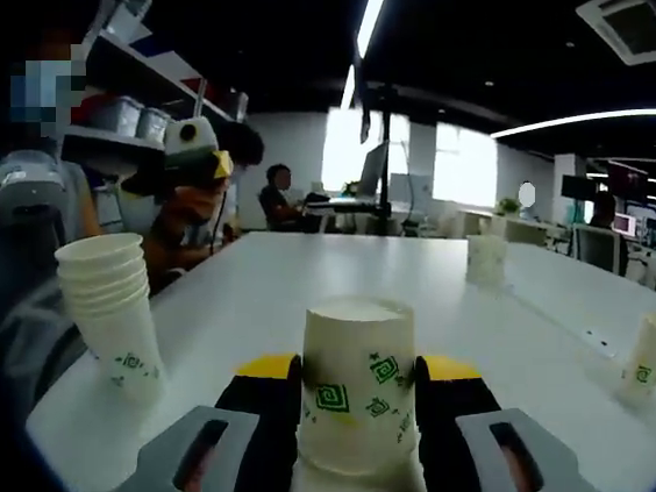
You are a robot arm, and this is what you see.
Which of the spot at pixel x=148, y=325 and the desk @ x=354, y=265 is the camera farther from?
desk @ x=354, y=265

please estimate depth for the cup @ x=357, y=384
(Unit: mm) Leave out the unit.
88

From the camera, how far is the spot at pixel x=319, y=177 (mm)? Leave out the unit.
4717

